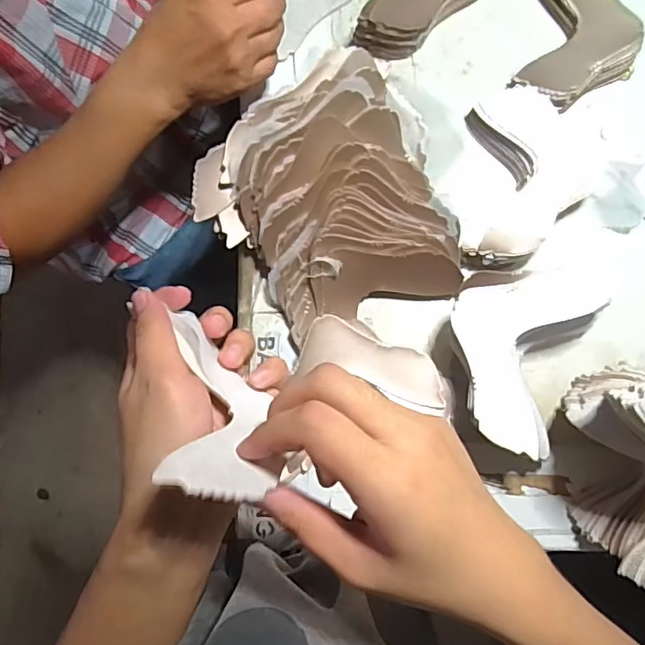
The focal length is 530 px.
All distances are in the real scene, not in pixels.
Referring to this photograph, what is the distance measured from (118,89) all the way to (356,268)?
0.25 meters

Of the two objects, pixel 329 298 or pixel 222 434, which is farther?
pixel 329 298

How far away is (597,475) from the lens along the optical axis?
489mm

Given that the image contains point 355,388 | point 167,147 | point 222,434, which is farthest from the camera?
point 167,147

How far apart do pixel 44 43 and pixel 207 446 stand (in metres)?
0.44

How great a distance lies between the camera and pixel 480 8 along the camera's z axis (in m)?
0.55

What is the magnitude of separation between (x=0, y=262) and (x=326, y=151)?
12.40 inches

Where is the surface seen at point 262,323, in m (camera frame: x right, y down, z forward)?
(-0.056, 0.003, 0.501)

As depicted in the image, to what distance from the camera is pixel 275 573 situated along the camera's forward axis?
1.061 ft

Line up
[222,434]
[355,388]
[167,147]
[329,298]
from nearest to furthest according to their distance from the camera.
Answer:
[355,388], [222,434], [329,298], [167,147]

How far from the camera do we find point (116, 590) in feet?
0.86

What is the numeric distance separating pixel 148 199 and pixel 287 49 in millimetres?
265

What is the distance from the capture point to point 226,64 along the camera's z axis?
443 mm

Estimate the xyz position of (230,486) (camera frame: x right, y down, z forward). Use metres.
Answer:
(-0.038, 0.070, 0.222)

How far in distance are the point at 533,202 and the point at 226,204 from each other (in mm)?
275

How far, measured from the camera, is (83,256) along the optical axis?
71.8cm

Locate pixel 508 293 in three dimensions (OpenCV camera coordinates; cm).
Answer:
(15.3, -2.2, 43.8)

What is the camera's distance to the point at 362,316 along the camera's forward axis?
496mm

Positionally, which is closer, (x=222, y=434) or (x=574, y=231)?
(x=222, y=434)

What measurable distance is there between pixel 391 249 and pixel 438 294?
0.207 ft

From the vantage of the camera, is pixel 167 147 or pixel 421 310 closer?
pixel 421 310

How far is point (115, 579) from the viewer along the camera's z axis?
259 millimetres

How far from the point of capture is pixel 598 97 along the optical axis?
527mm
